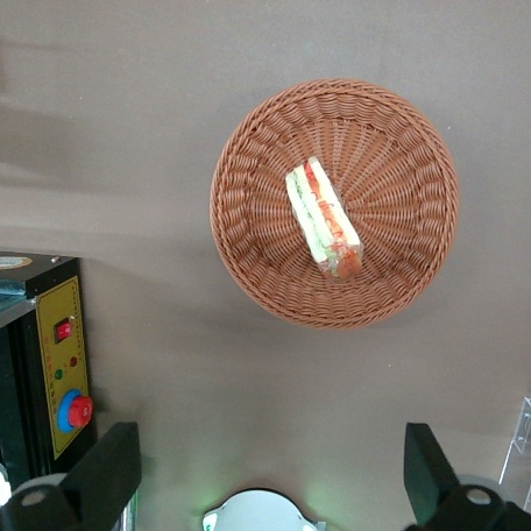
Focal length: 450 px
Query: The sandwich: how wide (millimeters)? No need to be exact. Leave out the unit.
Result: 52
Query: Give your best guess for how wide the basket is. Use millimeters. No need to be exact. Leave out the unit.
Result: 291
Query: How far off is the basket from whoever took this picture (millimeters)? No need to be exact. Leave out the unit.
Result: 527
